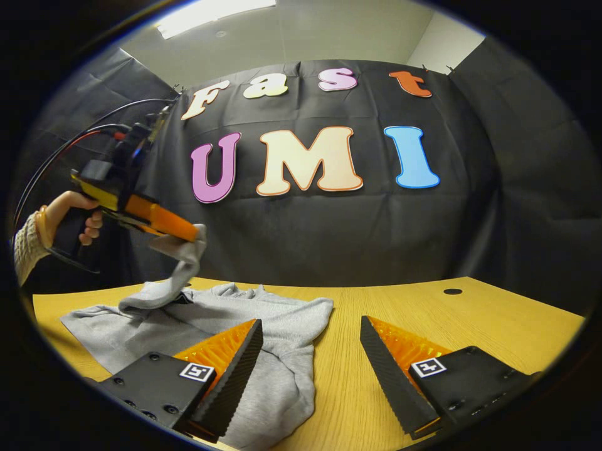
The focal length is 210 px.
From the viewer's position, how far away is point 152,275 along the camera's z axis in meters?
0.814

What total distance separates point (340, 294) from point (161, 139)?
1.290m

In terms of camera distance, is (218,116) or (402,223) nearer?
(402,223)

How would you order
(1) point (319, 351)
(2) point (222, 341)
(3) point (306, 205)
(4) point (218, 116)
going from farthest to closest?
(4) point (218, 116), (3) point (306, 205), (1) point (319, 351), (2) point (222, 341)

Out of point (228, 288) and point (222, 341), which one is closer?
point (222, 341)

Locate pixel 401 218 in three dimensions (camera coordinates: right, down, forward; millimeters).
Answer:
(338, -27, 618)

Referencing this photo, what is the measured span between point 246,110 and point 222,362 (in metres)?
1.036

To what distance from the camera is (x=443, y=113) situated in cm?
60.1

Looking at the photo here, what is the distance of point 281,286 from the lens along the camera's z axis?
681 mm

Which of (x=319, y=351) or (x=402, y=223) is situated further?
(x=402, y=223)

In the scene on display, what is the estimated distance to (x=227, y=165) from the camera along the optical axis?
0.767m

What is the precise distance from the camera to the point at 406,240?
60.9 centimetres

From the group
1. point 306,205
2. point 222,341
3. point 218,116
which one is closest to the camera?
point 222,341

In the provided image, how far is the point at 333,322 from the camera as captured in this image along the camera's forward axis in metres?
0.368

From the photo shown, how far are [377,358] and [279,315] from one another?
13.56 inches

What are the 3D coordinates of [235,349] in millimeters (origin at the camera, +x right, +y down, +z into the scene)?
(-40, 82, 92)

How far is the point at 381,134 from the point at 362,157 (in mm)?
150

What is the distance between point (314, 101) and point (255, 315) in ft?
3.090

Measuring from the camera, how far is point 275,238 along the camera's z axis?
71.2 centimetres

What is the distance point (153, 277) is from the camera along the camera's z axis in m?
0.815

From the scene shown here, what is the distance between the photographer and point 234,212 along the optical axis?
753 mm

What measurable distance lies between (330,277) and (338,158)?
481 millimetres

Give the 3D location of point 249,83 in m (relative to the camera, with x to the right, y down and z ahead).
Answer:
(-0.304, -0.911, 0.829)
